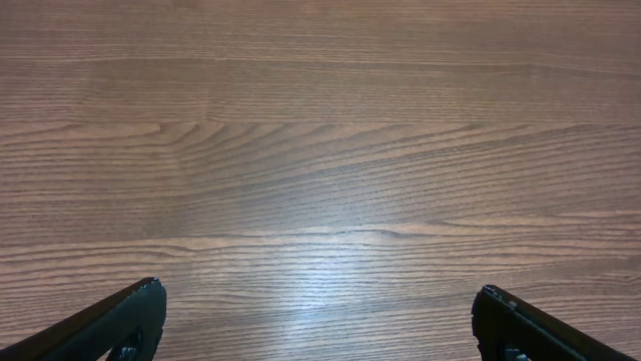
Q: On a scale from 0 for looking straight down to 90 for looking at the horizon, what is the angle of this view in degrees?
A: 25 deg
